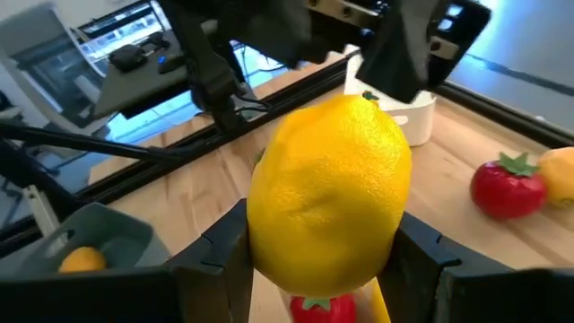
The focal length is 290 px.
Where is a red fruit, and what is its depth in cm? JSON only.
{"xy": [317, 310], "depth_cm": 26.7}
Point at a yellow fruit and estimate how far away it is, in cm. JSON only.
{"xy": [329, 191], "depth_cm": 7.4}
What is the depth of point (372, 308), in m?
0.312
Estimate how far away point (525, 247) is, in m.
0.311
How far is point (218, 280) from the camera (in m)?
0.055
